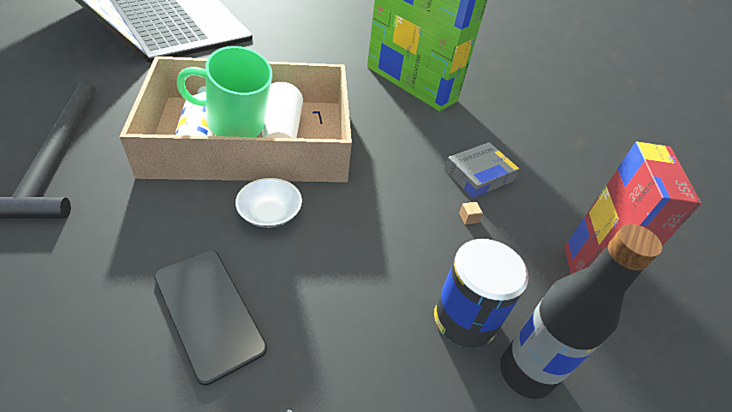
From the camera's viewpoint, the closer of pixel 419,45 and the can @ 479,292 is the can @ 479,292.
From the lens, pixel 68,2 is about 96.3 centimeters away.
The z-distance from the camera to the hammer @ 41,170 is 60.3 centimeters.
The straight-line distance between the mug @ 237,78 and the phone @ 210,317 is 33.5 centimeters.
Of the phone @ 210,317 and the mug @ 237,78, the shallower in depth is the phone.
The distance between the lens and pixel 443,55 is 75.7 centimeters.
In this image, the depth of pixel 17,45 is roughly 83.4 centimeters.
